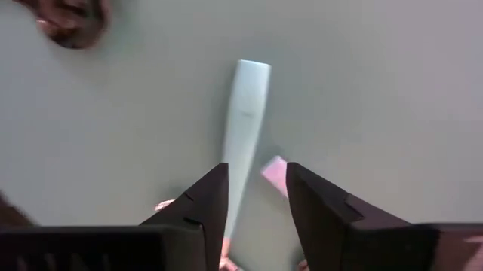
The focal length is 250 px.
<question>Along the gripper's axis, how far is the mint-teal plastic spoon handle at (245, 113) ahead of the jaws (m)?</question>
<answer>Around 0.04 m to go.</answer>
